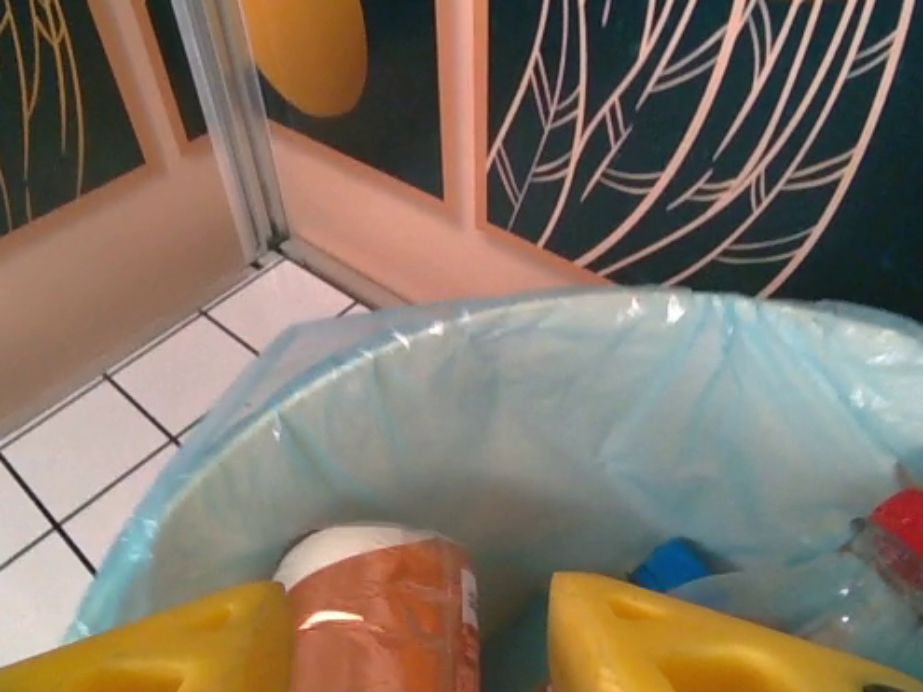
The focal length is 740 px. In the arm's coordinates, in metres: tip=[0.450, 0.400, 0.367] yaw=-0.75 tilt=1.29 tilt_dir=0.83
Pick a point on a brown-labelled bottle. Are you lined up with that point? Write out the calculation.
Brown-labelled bottle: at (381, 672)
Going straight down, the gripper lands: below the picture
Offset right in the picture ≈ -0.012 m
Offset up in the picture ≈ 0.030 m
Picture right, in the arm's axes = (cos(yaw), sin(yaw)) = (cos(-0.75), sin(-0.75)) = (0.732, -0.682)
Picture up, in the arm's axes = (-sin(yaw), cos(yaw)) = (0.682, 0.732)
Move = offset right * picture right + offset up * picture up = -0.012 * (0.732, -0.682) + 0.030 * (0.682, 0.732) = (0.012, 0.030) m
New position = tip + move = (0.450, 0.400) + (0.012, 0.030) = (0.462, 0.430) m
Distance to move = sqrt(0.012^2 + 0.030^2) = 0.032 m
Lined up (within 0.02 m)? 0.032 >= 0.02, so no
